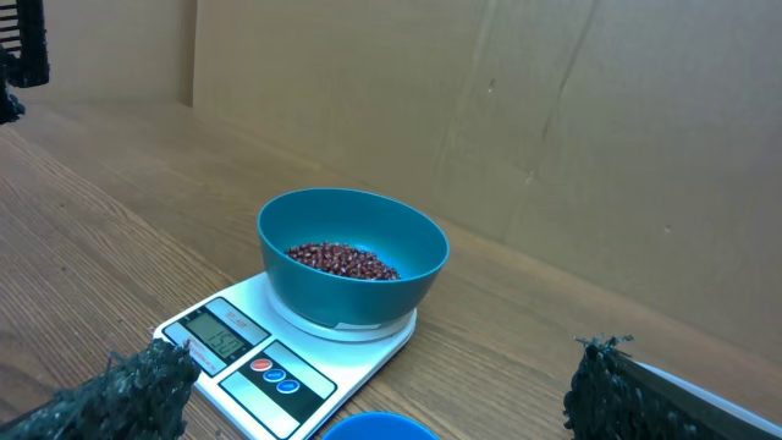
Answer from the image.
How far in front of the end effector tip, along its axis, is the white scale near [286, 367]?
0.154 m.

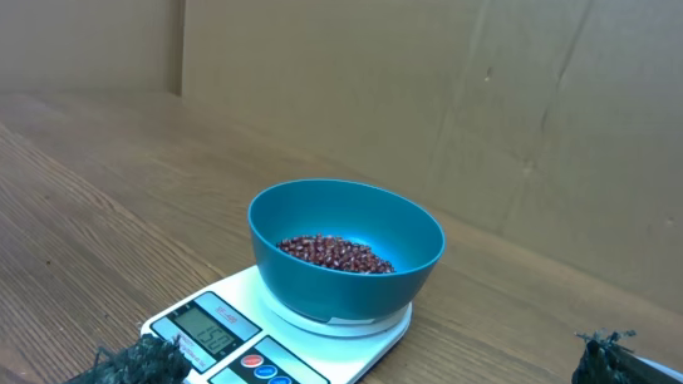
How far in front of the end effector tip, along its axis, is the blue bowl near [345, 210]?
0.317 m.

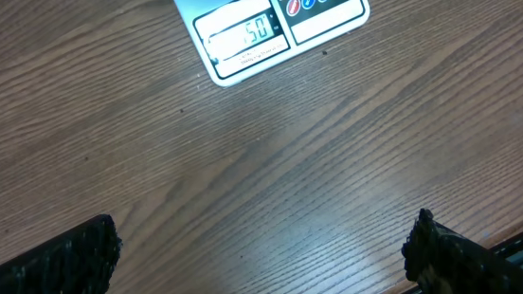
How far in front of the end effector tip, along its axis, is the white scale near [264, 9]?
0.207 m.

